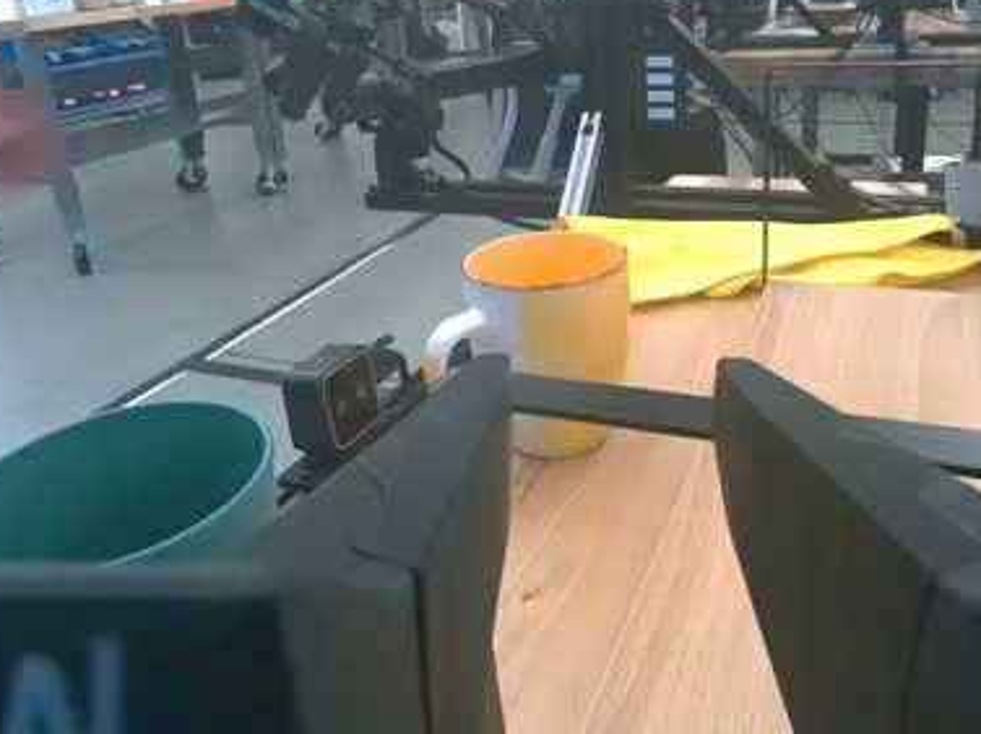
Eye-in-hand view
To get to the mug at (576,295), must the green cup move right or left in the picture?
Right
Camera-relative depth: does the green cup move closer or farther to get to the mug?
Farther
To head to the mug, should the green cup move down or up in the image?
Up
